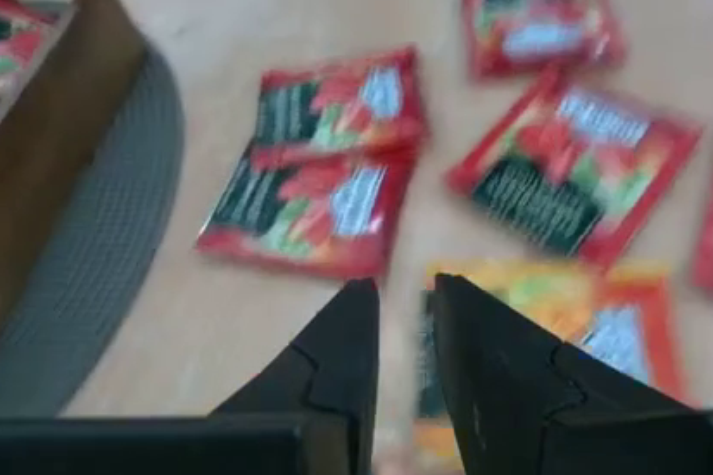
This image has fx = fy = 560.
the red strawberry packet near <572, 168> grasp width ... 6 cm
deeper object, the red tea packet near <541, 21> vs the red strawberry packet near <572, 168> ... the red tea packet
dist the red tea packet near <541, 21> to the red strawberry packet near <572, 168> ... 8 cm
